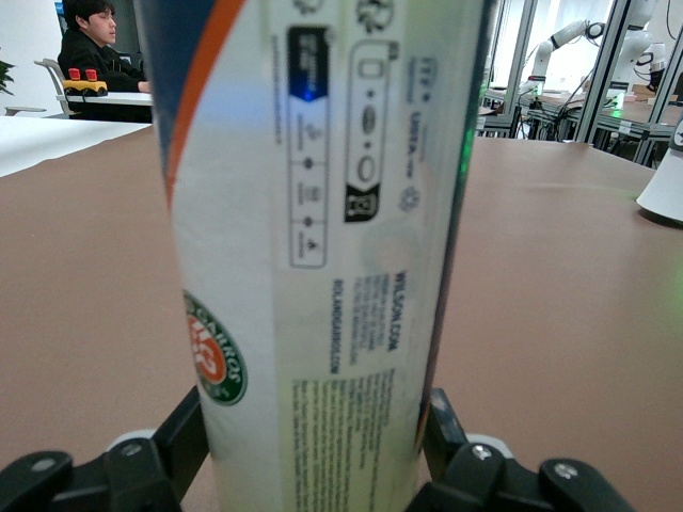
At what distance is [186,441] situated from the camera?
0.127m

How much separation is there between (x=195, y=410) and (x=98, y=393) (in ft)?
0.467

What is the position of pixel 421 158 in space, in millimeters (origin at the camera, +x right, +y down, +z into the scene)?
(14, -18, 75)

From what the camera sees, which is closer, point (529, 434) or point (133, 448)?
point (133, 448)

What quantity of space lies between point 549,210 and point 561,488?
543 mm

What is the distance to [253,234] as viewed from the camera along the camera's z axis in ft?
0.248

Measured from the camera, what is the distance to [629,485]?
0.656ft

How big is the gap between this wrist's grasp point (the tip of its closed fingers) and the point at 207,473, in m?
0.076

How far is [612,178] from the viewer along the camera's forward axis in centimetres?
74.8

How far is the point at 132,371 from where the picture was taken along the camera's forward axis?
0.255 meters

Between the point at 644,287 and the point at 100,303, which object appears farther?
the point at 644,287

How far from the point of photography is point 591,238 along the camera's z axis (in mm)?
487

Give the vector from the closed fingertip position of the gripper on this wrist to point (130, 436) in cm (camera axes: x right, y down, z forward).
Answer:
(-4.9, -1.4, -5.1)

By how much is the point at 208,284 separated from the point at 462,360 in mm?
230

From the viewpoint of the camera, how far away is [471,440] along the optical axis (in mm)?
135

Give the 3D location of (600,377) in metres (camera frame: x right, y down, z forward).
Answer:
(0.168, 0.077, 0.270)

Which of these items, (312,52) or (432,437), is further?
(432,437)

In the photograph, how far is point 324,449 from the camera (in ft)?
0.334

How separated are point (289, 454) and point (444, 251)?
0.063 m

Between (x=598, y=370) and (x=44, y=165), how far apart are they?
0.799m

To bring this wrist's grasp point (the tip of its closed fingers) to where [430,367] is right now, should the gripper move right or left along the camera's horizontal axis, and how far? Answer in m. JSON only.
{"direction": "right", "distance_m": 0.033}

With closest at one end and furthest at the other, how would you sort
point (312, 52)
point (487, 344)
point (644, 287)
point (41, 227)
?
point (312, 52)
point (487, 344)
point (644, 287)
point (41, 227)

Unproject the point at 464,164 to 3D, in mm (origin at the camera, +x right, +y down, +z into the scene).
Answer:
(24, -19, 83)

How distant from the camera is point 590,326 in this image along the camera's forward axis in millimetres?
321

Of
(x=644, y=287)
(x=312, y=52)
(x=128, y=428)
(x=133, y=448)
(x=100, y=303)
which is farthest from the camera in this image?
(x=644, y=287)

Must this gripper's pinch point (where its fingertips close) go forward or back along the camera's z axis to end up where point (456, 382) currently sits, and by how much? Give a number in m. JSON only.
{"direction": "forward", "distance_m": 0.096}

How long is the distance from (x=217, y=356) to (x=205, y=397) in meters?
0.021
